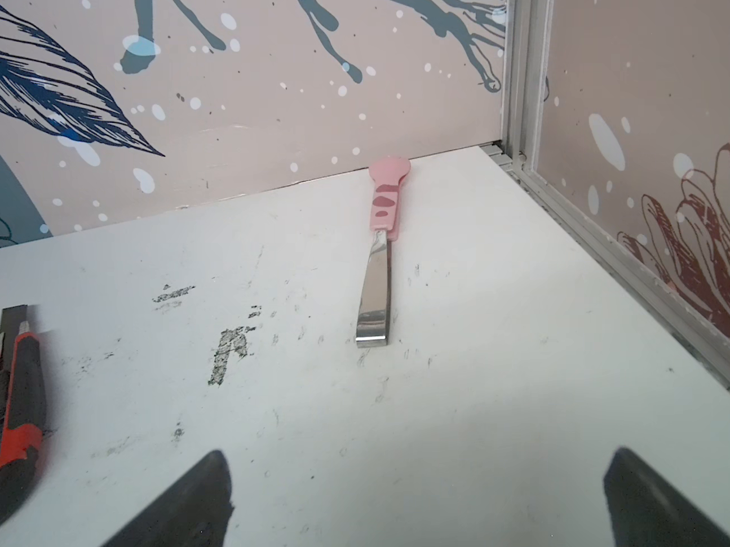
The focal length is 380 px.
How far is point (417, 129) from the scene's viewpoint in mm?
479

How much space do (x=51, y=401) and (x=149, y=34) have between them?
31.9 centimetres

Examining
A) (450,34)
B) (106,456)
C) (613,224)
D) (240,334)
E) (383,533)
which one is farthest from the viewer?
(450,34)

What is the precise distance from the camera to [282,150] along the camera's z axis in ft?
1.560

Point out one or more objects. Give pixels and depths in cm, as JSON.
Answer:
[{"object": "pink-handled scraper", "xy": [381, 258], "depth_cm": 30.7}]

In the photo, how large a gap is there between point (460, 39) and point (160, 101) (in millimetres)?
338

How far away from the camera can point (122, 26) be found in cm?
39.1

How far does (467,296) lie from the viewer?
0.917 ft

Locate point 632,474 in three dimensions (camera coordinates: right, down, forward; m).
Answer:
(0.058, 0.041, 0.077)

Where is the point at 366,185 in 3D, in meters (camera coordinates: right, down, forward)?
(0.005, -0.094, 0.427)

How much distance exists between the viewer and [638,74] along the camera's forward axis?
0.912 ft

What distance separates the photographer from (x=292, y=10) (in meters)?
0.394

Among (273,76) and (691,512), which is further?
(273,76)

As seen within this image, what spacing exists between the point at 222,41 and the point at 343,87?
0.128 meters

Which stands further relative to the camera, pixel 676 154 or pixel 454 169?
pixel 454 169

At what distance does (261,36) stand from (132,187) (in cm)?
22.1

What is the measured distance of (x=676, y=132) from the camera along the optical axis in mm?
256

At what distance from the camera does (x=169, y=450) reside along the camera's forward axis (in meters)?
0.240
